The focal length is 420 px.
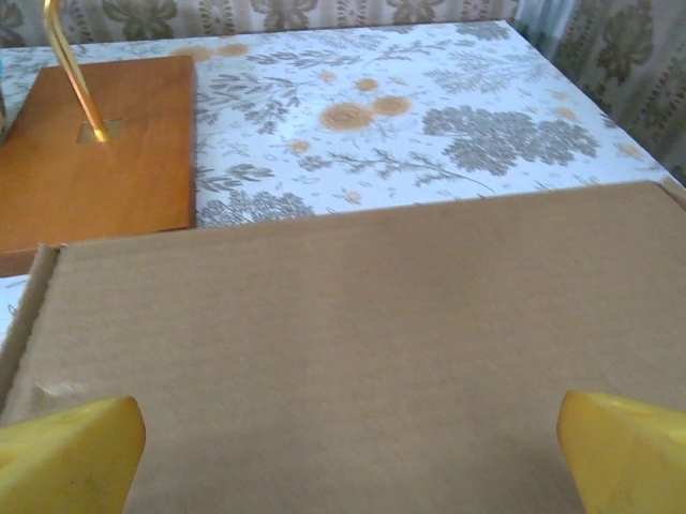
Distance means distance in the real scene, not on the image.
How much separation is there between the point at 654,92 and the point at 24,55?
573 mm

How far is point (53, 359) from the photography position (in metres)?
0.133

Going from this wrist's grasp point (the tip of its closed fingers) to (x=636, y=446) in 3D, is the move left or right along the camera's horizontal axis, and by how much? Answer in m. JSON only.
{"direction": "right", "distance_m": 0.048}

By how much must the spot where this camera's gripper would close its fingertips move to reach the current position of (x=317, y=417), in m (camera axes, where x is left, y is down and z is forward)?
(0.010, 0.012, 0.030)

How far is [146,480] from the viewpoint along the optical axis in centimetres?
11.1

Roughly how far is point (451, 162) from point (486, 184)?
31 millimetres

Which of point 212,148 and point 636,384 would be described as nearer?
point 636,384

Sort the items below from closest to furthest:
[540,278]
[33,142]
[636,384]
[636,384]
[540,278]
[33,142]

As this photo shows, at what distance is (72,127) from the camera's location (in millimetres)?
283

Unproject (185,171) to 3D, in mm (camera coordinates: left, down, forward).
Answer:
(98, -52, 254)

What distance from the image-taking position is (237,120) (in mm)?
324

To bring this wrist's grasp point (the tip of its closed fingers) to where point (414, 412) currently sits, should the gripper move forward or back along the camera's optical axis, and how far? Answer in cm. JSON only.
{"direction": "forward", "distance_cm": 3.2}

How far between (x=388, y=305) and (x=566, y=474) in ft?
0.237

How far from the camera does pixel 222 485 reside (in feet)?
0.363

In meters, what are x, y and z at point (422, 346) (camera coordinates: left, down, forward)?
(-0.026, 0.030, 0.140)

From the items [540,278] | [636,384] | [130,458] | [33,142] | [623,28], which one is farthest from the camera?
[623,28]

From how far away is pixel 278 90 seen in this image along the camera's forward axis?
1.165 ft

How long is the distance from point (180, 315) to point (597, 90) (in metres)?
0.460

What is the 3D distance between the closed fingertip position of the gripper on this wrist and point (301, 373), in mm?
42

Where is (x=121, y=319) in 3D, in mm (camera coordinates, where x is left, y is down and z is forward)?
(78, 22, 143)

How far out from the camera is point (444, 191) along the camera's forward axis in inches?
10.81

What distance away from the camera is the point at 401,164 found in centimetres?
29.2

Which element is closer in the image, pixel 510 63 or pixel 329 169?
pixel 329 169

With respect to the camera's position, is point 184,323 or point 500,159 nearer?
point 184,323

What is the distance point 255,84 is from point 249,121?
5.9 cm

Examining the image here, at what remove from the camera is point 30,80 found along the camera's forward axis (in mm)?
359

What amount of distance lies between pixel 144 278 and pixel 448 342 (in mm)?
113
